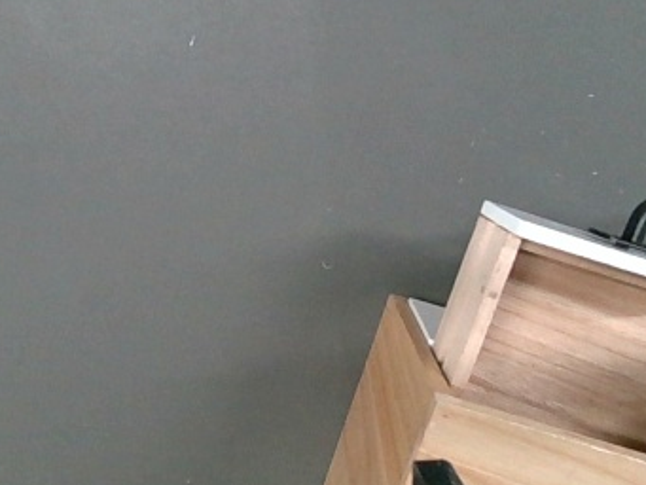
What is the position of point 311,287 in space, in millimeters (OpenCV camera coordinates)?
(-10, 36, 602)

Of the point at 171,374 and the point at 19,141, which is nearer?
the point at 19,141

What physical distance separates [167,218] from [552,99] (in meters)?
0.31

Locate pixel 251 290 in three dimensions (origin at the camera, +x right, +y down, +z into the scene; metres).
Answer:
(-0.060, 0.040, 0.600)

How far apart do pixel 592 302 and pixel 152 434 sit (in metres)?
0.37

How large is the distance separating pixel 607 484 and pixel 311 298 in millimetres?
267

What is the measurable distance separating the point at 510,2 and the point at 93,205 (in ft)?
1.18

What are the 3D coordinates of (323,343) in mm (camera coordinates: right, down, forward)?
(-1, 84, 612)

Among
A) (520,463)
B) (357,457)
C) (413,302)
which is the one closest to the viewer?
(520,463)

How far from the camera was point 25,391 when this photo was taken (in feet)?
2.01

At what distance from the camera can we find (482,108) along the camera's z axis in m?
0.58

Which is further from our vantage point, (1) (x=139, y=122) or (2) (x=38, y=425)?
(2) (x=38, y=425)

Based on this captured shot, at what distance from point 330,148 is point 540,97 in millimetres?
164

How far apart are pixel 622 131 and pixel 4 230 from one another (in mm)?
496

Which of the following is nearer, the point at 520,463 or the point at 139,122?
the point at 520,463

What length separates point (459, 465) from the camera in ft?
1.32

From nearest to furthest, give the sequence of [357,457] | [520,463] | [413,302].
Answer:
[520,463] → [357,457] → [413,302]

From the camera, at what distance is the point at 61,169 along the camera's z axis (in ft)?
1.88

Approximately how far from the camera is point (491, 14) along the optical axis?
56.2 centimetres

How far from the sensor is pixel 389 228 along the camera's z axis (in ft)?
1.95

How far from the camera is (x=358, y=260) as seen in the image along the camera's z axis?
599 mm

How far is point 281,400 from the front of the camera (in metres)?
0.62

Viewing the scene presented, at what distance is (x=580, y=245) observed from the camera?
39.9 centimetres
